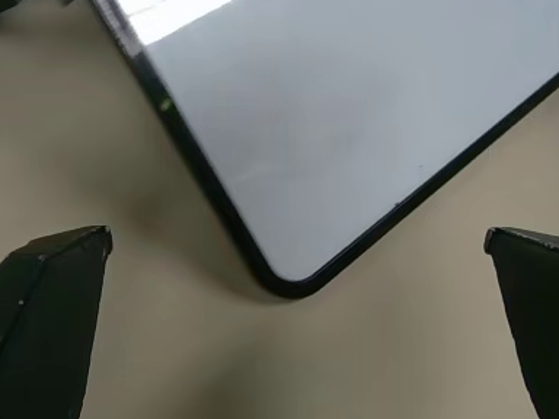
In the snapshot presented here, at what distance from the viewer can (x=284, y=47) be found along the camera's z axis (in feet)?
0.455

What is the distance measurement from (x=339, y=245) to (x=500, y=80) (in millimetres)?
79

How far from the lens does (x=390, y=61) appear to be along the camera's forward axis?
0.156 metres

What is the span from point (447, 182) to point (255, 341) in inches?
3.01

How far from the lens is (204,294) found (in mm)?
142

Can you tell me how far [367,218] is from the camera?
0.152m

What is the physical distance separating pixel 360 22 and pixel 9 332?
12.0 cm

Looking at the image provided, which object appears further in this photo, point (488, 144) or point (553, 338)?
point (488, 144)

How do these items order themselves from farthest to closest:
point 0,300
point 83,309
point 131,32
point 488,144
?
point 488,144 > point 131,32 > point 83,309 > point 0,300

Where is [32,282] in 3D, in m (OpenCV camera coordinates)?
(-0.031, 0.009, 0.070)

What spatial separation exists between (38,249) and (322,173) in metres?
0.080

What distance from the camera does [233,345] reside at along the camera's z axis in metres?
0.139

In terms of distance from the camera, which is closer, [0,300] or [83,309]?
[0,300]

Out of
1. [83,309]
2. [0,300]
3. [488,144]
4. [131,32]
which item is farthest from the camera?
[488,144]

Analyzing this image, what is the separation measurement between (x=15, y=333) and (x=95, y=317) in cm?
3.2

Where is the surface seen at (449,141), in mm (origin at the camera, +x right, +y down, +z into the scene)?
(49, -20, 168)

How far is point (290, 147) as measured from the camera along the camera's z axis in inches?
5.49

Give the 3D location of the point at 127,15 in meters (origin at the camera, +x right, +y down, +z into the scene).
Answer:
(-0.032, -0.041, 0.120)

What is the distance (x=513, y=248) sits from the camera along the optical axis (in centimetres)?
9.9

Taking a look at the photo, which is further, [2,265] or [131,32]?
[131,32]

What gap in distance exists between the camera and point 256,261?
136mm

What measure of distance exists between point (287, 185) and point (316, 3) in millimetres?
47

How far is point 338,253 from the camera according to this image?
148 millimetres
